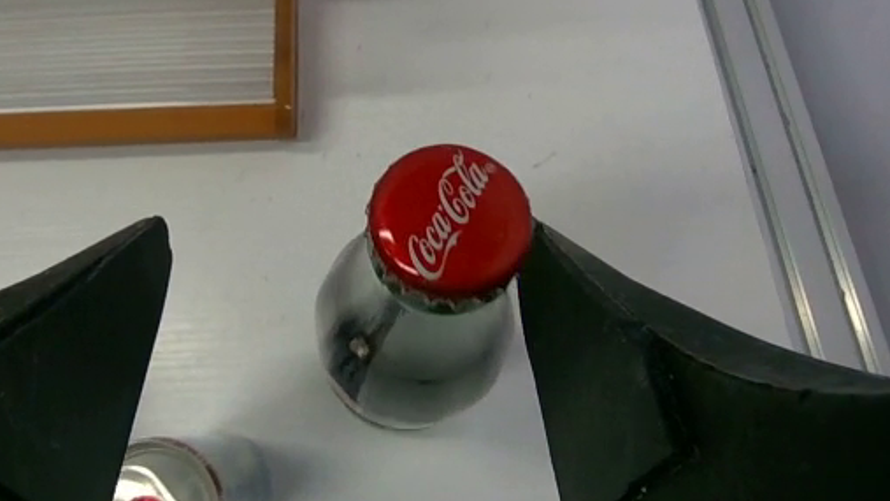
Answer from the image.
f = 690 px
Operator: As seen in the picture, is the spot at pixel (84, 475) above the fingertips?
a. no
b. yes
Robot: a. no
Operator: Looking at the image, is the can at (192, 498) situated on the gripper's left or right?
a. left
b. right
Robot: a. left
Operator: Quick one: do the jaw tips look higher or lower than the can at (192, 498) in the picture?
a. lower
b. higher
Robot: b. higher
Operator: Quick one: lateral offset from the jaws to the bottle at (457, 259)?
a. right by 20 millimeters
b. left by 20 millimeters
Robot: a. right by 20 millimeters
